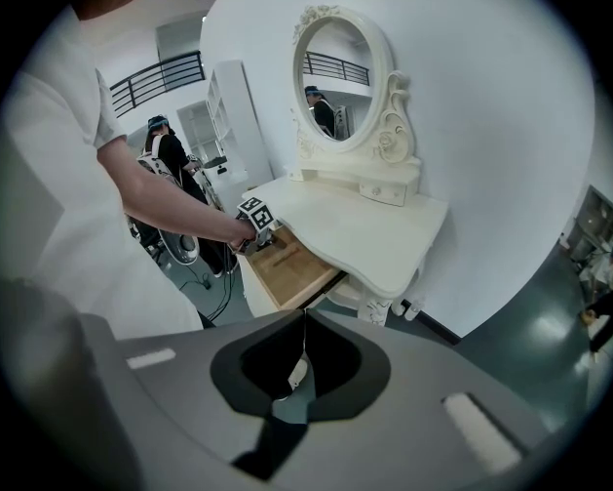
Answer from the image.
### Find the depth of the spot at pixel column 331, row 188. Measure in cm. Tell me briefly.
The camera is 64.6 centimeters from the spot at pixel column 331, row 188.

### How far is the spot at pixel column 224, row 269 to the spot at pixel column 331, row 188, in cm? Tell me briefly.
Looks like 141.8 centimeters.

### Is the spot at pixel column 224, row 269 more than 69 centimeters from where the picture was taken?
Yes

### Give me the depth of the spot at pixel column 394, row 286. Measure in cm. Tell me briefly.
That's 24.8 centimeters.

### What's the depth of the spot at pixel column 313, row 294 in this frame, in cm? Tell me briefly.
Roughly 37.0 centimeters.

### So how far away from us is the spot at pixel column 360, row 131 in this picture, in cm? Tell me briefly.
The spot at pixel column 360, row 131 sits about 47.1 centimeters away.

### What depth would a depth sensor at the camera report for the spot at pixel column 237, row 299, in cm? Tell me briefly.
Approximately 121.8 centimeters.

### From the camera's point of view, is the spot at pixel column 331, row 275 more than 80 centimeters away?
No

